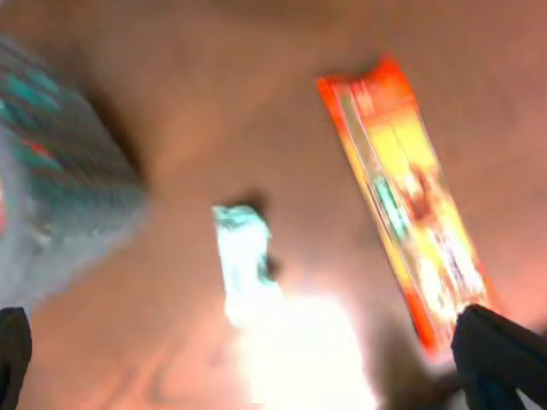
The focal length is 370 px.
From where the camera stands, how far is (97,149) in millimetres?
375

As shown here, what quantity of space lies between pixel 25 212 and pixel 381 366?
1.291ft

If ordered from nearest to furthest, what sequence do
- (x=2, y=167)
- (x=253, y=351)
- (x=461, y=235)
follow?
(x=2, y=167)
(x=461, y=235)
(x=253, y=351)

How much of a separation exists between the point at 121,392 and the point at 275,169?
34.9 cm

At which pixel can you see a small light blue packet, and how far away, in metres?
[243,257], 0.403 metres

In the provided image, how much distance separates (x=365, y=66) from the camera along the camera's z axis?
429mm

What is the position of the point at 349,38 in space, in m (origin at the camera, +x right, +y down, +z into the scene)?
(0.086, -0.190, 0.431)

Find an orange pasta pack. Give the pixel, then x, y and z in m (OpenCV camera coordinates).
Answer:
[403, 194], at (0.134, -0.011, 0.396)

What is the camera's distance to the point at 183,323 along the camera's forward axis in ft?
1.512

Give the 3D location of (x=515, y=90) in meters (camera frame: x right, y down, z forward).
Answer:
(0.257, -0.122, 0.411)

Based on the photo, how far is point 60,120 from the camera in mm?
330

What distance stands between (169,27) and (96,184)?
0.820 feet

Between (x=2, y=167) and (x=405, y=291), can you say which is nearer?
(x=2, y=167)

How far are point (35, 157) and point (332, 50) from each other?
1.089 ft

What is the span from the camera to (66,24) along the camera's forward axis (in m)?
0.473

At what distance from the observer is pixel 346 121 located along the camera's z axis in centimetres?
40.3

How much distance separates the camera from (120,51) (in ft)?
1.525

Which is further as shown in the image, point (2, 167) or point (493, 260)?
point (493, 260)

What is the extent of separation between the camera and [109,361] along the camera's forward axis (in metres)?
0.474
